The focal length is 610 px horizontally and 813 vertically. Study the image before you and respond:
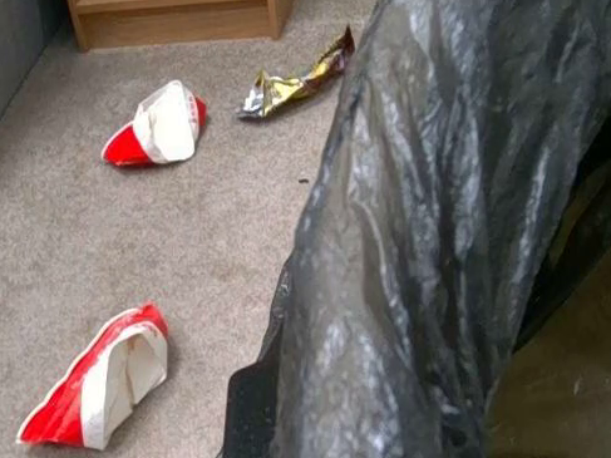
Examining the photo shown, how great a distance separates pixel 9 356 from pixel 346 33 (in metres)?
0.592

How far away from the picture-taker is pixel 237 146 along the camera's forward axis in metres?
0.849

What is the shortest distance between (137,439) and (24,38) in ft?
2.042

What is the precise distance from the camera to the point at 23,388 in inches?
23.14

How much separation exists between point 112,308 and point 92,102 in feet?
1.238

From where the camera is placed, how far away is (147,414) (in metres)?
0.563

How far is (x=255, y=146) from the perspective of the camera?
33.33 inches

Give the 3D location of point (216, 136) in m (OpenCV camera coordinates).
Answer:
(-0.125, -0.095, 0.866)

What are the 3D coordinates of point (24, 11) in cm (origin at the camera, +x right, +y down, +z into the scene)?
(-43.8, -25.3, 95.7)

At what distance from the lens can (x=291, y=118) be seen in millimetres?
884

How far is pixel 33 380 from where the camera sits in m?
0.594

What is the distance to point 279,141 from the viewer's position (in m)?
0.848

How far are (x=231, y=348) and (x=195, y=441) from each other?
0.092m

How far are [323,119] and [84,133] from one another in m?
0.345

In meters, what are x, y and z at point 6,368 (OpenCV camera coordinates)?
(-0.306, 0.107, 0.606)

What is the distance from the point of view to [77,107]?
0.937 m

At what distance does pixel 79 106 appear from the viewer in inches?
37.07
